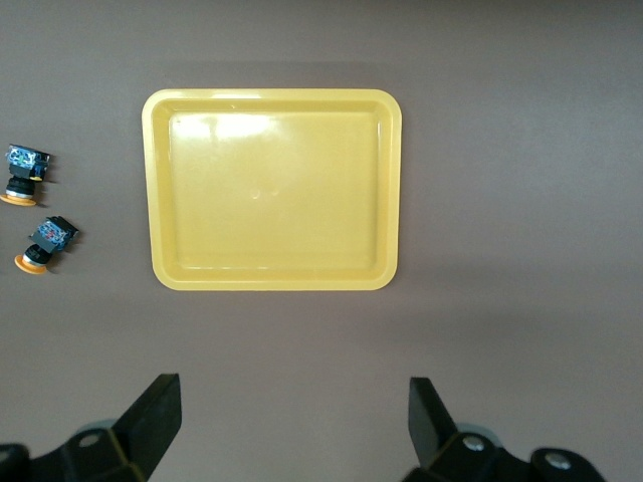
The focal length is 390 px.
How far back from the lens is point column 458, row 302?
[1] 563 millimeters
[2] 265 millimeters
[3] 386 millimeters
1
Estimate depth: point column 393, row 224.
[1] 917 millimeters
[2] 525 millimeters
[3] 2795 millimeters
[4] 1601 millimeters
2
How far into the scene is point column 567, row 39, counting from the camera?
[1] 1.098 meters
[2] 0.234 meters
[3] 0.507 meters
3
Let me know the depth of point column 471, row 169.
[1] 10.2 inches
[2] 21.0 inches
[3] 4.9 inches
2
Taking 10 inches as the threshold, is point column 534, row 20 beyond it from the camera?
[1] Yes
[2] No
1
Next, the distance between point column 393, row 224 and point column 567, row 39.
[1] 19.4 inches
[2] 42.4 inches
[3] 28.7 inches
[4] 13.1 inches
4
